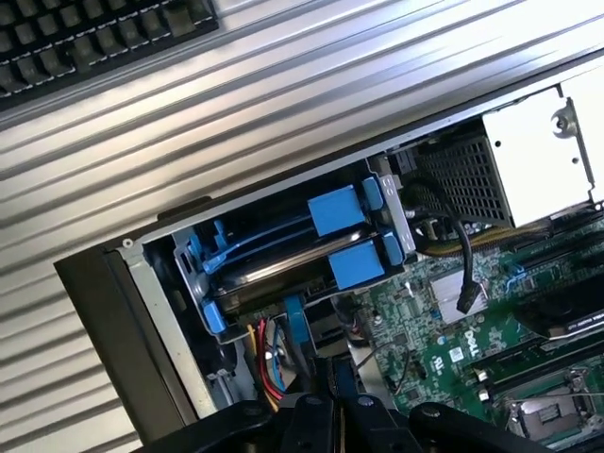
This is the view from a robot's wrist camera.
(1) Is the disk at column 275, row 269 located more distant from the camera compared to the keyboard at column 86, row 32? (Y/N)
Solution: N
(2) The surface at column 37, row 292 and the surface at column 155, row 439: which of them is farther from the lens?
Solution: the surface at column 37, row 292
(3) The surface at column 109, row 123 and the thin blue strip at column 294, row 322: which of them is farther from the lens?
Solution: the surface at column 109, row 123
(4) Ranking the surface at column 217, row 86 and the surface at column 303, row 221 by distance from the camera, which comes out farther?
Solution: the surface at column 217, row 86
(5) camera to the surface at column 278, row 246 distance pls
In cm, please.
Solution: 22.7 centimeters
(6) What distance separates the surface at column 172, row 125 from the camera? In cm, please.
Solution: 34.5 centimeters
